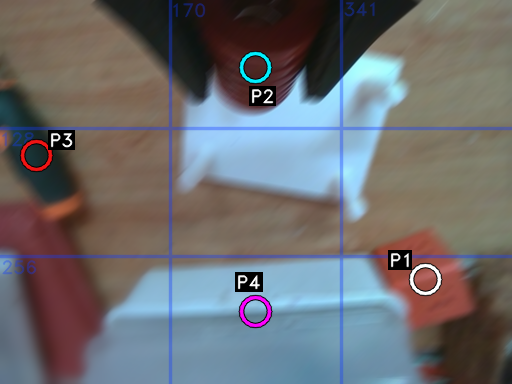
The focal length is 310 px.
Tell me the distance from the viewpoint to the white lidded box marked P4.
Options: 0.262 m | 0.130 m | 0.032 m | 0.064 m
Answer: 0.262 m
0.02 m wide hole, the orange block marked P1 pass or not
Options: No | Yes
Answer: No
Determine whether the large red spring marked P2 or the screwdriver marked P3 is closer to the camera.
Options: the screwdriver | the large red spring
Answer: the large red spring
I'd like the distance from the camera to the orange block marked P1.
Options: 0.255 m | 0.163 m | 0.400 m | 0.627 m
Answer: 0.255 m
